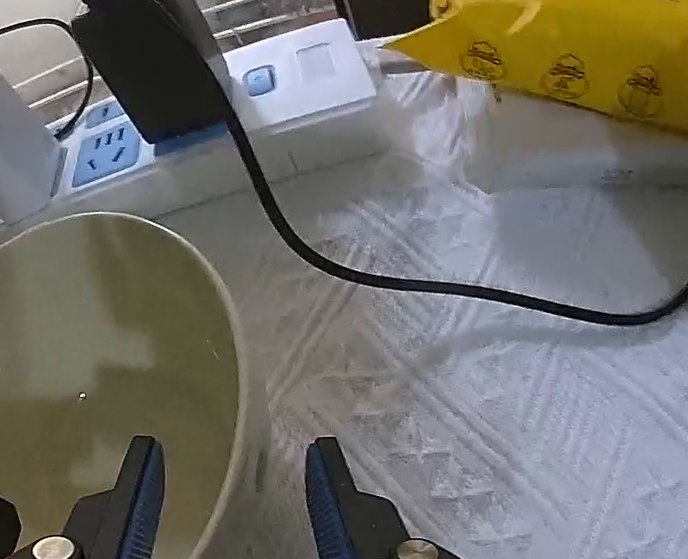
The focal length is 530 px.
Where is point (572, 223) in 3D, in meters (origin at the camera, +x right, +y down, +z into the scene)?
(0.082, -0.020, 0.176)

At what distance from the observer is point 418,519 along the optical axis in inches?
5.41

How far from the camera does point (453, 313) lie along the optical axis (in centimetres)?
16.9

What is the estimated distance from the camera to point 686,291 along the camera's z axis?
152 mm

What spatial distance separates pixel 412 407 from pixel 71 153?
0.186 meters

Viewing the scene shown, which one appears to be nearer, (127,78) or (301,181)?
(127,78)

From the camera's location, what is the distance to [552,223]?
0.585ft

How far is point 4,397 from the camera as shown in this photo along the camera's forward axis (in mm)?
145

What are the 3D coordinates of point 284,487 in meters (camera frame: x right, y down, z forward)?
(-0.016, 0.062, 0.149)

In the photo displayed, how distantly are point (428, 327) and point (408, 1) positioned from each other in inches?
9.60

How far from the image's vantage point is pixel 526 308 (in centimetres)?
16.5

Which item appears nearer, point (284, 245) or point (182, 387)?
point (182, 387)

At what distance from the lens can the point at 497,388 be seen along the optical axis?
0.504 feet

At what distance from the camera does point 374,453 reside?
0.150 metres

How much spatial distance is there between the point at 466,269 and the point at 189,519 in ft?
0.394

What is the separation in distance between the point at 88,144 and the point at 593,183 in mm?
215

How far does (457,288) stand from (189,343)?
0.086 metres

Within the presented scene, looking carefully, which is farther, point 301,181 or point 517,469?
point 301,181

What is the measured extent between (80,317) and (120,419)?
0.037 meters

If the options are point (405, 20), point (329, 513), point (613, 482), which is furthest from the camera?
point (405, 20)

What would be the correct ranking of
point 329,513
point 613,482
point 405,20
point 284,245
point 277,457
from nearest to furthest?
point 329,513 → point 613,482 → point 277,457 → point 284,245 → point 405,20

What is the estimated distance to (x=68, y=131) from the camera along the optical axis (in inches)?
9.06

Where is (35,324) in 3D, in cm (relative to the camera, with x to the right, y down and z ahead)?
(-9.7, 1.4, 14.7)
